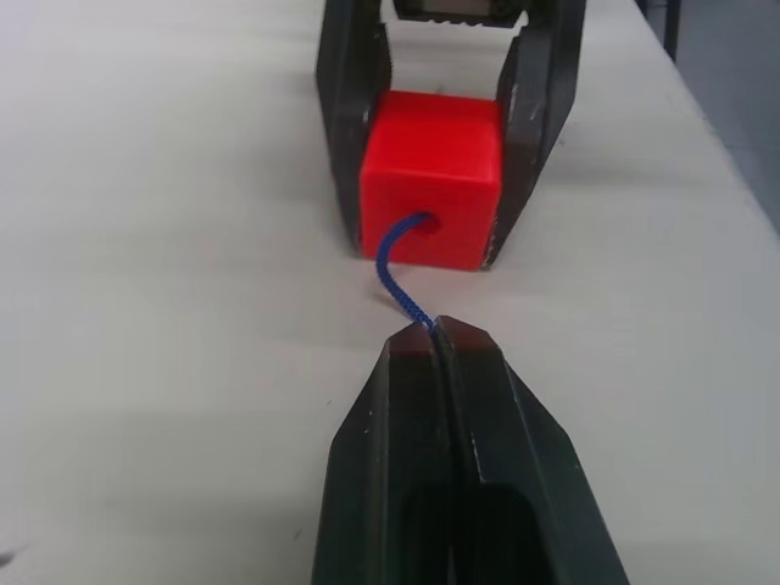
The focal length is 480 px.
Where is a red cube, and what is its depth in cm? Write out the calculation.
Location: (432, 159)
Edge pixels: (361, 171), (500, 187)
Span in pixels = sqrt((500 - 361)**2 + (187 - 171)**2) = 140 px
Physical span ~ 3.0 cm
Distance from the camera = focal length * physical span / span in pixels = 480 * 3.0 / 140 = 10.3 cm
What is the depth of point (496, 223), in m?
0.11
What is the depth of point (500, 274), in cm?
12.0
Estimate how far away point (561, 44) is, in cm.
10.5
